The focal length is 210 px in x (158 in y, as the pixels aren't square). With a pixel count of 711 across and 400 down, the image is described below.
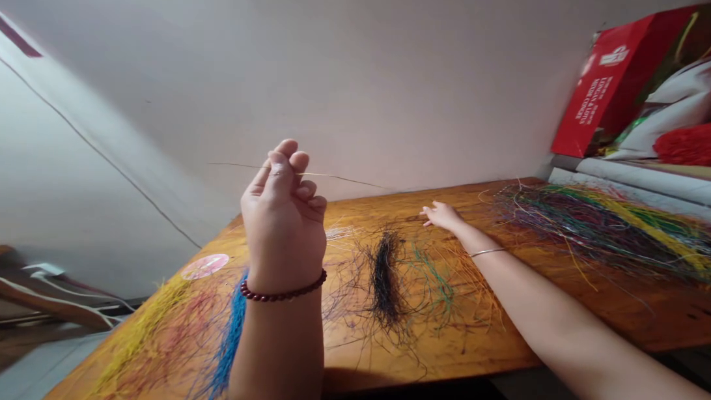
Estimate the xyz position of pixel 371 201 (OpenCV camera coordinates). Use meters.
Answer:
(0.066, 0.012, 0.793)

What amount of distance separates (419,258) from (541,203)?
1.227 ft

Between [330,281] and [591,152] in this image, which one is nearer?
[330,281]

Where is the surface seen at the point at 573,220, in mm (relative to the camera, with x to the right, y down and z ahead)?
(466, 58, 389)

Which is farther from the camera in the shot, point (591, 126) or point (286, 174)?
point (591, 126)

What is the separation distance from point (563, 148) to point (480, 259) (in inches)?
28.54

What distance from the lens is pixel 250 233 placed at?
162mm

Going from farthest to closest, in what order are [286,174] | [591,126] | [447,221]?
[591,126] > [447,221] > [286,174]

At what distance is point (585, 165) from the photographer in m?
0.597

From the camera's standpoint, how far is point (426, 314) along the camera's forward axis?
315 mm

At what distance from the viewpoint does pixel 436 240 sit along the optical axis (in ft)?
1.634

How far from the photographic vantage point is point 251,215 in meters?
0.169

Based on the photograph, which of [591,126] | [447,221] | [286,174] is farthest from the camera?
[591,126]

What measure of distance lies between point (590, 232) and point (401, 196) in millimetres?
525

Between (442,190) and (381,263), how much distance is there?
50.8cm

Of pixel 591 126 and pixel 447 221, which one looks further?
pixel 591 126

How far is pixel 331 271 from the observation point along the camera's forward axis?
462 millimetres

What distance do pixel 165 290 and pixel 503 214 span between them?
35.14 inches

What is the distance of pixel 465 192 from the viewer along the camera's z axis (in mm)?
736

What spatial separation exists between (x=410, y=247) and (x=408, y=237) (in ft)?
0.160

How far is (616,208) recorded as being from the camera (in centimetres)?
39.5

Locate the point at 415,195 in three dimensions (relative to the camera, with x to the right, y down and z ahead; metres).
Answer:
(0.232, -0.024, 0.779)

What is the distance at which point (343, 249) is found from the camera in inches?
20.94
